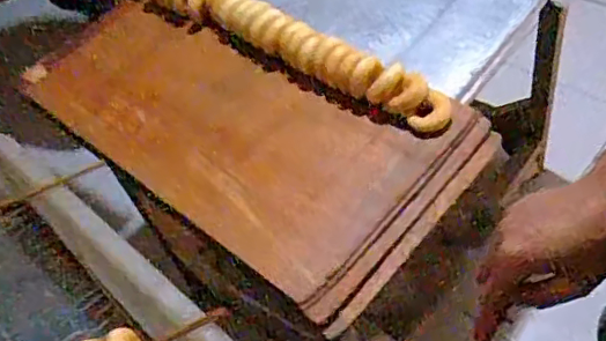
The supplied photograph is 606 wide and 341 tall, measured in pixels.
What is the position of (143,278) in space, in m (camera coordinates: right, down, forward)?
(-0.202, 0.136, 0.843)

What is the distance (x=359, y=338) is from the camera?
82.3cm

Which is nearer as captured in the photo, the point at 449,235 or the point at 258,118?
the point at 449,235

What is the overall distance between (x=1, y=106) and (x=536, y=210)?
809 millimetres

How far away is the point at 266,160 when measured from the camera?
0.959m

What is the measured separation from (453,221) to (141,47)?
0.610 meters

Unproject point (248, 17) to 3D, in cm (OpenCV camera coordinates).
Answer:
(-9.2, -25.5, 109.2)

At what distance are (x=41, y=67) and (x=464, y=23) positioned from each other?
0.717m

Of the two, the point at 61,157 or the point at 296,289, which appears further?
the point at 61,157

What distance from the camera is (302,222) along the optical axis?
883 millimetres

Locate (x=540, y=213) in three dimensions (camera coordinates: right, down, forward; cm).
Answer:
(32.4, 5.8, 89.0)

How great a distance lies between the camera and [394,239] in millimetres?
866

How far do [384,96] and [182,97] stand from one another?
0.331m

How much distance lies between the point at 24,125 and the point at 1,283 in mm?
260

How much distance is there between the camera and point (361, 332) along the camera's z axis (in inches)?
32.47

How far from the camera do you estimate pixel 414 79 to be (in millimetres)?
966

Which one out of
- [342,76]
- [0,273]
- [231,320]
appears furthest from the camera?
[342,76]

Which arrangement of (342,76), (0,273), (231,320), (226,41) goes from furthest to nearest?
(226,41) > (342,76) > (0,273) > (231,320)

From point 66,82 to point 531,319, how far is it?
0.790 m

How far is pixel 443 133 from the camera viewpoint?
3.045 ft

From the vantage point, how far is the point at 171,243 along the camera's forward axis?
867 millimetres

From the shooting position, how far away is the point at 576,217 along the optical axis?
0.875m

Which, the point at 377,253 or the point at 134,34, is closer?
the point at 377,253
